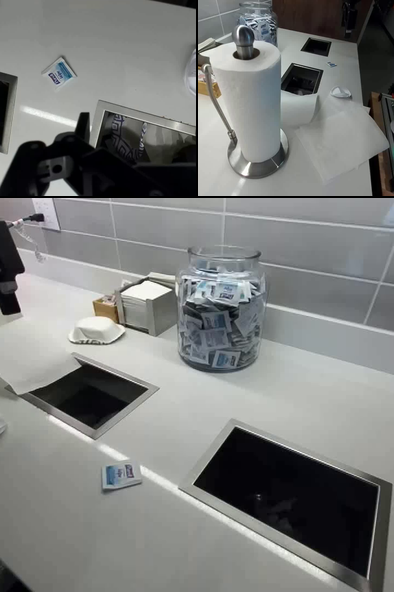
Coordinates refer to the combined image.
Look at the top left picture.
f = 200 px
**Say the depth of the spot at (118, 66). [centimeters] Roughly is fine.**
39 centimeters.

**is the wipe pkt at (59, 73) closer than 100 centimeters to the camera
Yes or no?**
Yes.

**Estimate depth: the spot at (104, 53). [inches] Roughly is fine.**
15 inches.

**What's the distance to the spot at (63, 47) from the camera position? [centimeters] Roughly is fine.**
41 centimeters.

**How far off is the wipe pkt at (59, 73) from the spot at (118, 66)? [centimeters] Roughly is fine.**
12 centimeters.

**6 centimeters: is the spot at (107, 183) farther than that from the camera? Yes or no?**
Yes.

